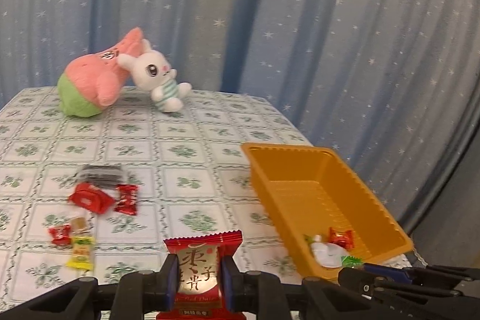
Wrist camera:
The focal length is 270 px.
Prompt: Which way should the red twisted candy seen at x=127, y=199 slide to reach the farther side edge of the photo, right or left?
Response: right

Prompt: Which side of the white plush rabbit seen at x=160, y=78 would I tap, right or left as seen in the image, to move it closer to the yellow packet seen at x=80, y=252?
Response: right

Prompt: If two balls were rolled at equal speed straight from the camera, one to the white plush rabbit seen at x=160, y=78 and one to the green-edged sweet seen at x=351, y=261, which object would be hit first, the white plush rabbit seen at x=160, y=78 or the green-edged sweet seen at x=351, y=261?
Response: the green-edged sweet

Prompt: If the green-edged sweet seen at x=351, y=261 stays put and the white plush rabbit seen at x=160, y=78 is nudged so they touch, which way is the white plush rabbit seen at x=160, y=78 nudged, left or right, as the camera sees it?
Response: right

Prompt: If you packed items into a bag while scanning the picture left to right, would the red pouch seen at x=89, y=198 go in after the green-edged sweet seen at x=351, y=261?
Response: no

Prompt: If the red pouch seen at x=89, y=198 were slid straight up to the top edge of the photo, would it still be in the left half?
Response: yes

